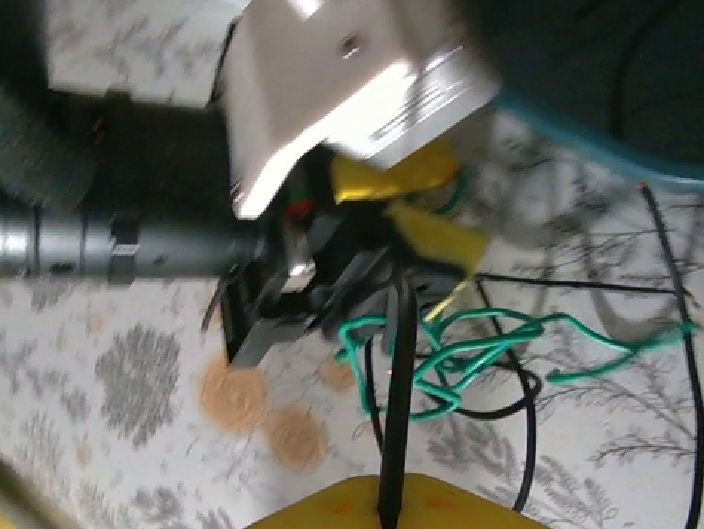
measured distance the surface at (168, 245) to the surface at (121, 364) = 17.3cm
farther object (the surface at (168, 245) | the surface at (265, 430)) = the surface at (265, 430)
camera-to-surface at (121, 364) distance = 31.3cm
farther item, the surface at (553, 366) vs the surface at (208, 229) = the surface at (553, 366)
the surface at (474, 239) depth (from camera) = 21.5cm
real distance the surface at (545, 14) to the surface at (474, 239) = 10.6cm
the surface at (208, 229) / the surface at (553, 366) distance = 14.5cm
